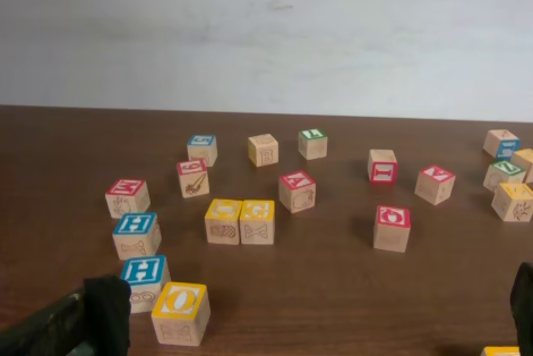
Q1. fingertips to the yellow block @ [224, 209], forward component along the gripper's axis only? I need it in cm.
A1. 22.0

Q2. fingertips to the blue block @ [142, 269], forward component along the gripper's axis only? I need it in cm.
A2. 13.9

Q3. Does reaching the yellow block @ [224, 209] mean moving the hand left or right?
A3. left

